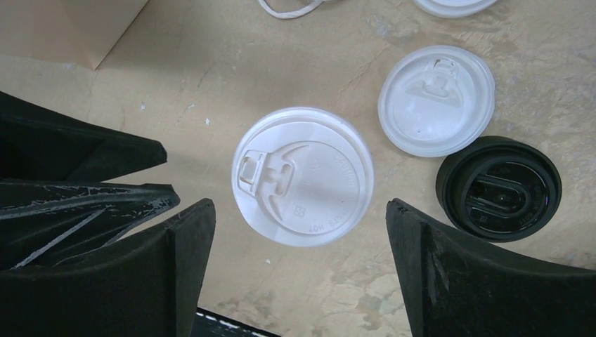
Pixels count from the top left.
The estimated distance from the surface at column 531, row 84 to the black lid @ column 499, row 187 is 0.09 m.
The depth at the surface at column 493, row 29 is 0.25 m.
The estimated depth of the loose white lid @ column 435, row 100 from the camera is 0.26 m.
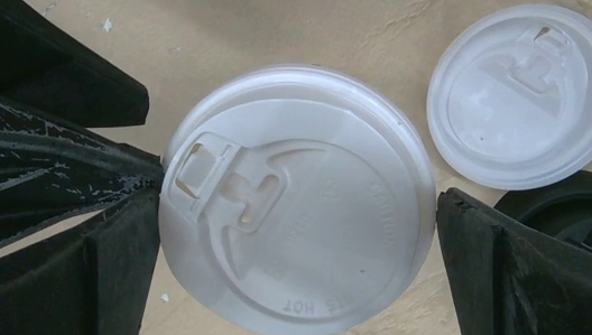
The estimated distance from the loose white lid @ column 526, row 94 to the white-lidded paper cup @ column 296, row 202 is 0.16 m.
The depth at the white-lidded paper cup @ column 296, row 202 is 0.14 m.
The estimated depth of the surface at column 492, row 292 from the camera is 0.11 m.
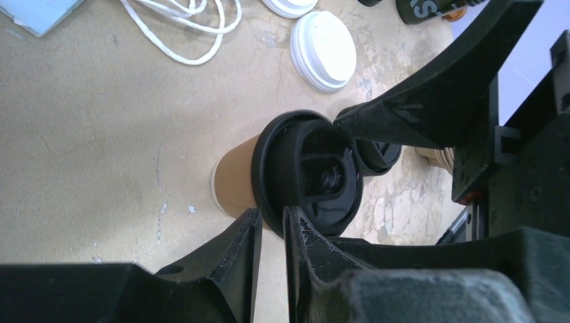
The estimated distance from the surface at column 394, row 214 to the brown paper coffee cup @ column 234, row 182 is 0.29 m.
The depth at the surface at column 160, row 118 is 0.22 m.
The estimated depth of the brown paper coffee cup @ column 234, row 182 from the camera is 0.20 m.
